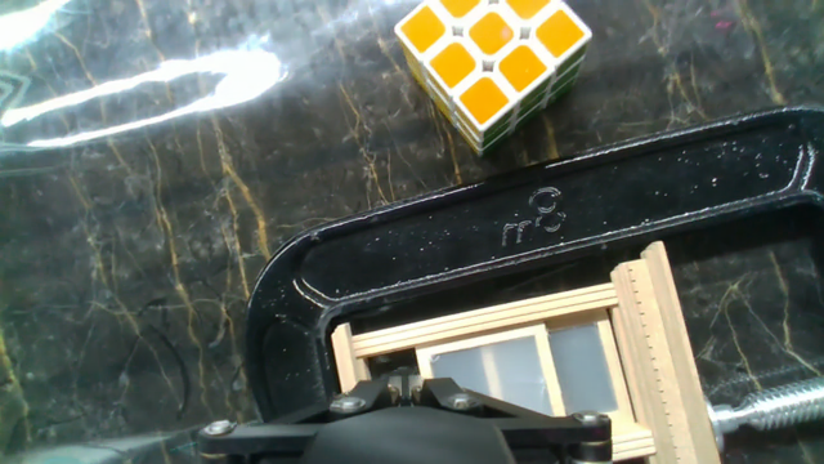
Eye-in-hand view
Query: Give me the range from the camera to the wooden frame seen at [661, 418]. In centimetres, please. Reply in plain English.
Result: 22 cm from the camera.
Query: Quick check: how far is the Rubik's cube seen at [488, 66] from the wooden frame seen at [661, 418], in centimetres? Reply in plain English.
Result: I get 15 cm.
